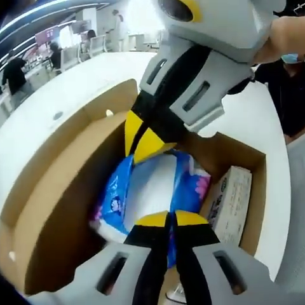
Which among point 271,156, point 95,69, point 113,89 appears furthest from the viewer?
point 95,69

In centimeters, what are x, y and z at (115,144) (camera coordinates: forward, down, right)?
(13.7, -0.8, -3.9)

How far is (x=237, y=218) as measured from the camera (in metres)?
0.09

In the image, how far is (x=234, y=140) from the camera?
0.12 meters

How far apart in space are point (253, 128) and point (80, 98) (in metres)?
0.49

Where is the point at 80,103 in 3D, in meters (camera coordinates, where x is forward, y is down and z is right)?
(0.337, -0.141, -0.218)

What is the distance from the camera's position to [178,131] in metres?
0.10

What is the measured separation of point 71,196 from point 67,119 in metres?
0.18

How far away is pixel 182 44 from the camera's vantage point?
7.9 cm

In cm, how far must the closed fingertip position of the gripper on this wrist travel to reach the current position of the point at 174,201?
0.6

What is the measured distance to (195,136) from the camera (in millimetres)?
138

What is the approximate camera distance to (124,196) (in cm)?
12.0

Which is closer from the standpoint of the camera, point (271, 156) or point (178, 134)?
point (178, 134)

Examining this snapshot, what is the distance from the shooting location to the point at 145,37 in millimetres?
3212

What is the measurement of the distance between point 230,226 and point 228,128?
222 mm

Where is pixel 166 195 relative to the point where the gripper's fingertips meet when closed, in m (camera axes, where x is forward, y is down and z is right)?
(0.008, -0.006, -0.002)

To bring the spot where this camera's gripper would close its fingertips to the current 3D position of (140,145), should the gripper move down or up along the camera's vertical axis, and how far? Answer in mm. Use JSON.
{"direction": "up", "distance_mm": 56}

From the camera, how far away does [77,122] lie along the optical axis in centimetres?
23.0

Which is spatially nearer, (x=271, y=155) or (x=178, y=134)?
(x=178, y=134)

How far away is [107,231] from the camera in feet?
0.37

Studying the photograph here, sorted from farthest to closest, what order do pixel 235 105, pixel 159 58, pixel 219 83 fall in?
1. pixel 235 105
2. pixel 159 58
3. pixel 219 83

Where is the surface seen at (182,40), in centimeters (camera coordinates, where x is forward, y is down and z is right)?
(7.8, -9.0, 2.0)

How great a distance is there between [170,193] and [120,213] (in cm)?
5.4

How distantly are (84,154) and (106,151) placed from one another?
0.02 metres

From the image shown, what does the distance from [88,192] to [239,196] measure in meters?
0.15

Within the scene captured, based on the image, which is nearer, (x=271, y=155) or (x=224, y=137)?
(x=224, y=137)

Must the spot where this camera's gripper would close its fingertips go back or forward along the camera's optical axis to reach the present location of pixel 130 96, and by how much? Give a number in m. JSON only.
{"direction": "forward", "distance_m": 0.037}
